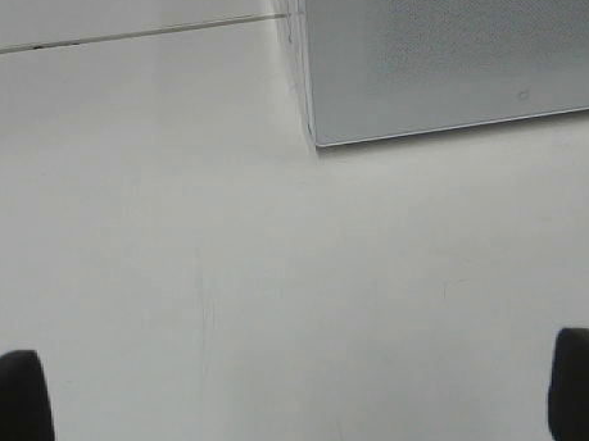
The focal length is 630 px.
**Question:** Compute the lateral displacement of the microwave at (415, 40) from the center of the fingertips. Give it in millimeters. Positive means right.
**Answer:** 87

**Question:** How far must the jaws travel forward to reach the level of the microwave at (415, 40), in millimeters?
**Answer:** 380

